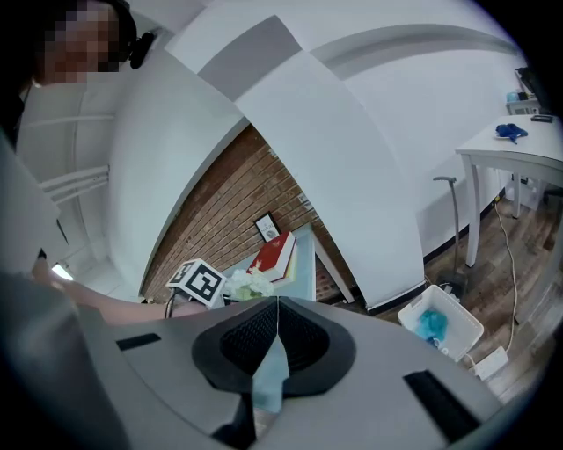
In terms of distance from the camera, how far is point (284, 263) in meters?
0.448

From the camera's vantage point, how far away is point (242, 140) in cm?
71.1

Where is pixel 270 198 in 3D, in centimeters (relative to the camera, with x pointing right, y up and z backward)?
(-4.8, 20.0, -82.4)

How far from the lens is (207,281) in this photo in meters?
0.217

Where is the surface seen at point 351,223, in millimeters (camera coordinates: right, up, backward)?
(342, 29, -573)

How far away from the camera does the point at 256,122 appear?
0.491 m

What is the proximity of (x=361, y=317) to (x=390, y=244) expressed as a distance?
0.720 metres

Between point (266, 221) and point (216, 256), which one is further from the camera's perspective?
point (216, 256)

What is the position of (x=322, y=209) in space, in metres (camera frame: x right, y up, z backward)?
(0.201, 0.092, -0.582)

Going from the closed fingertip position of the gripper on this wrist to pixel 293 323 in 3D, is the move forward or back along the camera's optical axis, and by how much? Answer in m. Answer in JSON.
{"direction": "back", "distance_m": 0.024}

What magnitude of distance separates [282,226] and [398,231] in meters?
0.664

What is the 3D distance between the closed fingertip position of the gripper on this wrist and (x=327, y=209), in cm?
54.4

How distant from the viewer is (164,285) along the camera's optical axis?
1841 mm

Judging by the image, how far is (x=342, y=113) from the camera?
40.0 centimetres

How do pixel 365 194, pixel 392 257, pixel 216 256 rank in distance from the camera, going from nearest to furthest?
pixel 365 194, pixel 392 257, pixel 216 256

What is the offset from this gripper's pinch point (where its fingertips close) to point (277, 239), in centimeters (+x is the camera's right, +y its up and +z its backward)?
(0.5, 0.8, -50.6)

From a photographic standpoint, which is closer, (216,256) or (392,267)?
(392,267)

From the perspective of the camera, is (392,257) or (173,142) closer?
(392,257)

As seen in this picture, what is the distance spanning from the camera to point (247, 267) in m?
0.837

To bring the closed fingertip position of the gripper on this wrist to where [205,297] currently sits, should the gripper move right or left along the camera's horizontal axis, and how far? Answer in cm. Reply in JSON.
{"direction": "left", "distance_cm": 11.9}

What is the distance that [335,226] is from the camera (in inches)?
23.55

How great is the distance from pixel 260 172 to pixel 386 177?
0.665 meters

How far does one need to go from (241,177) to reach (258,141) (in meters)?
0.242

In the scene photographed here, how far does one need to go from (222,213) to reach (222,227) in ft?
0.392

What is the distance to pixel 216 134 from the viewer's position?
598 millimetres

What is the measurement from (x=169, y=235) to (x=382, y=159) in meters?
1.847

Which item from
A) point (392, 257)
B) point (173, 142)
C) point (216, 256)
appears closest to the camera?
point (392, 257)
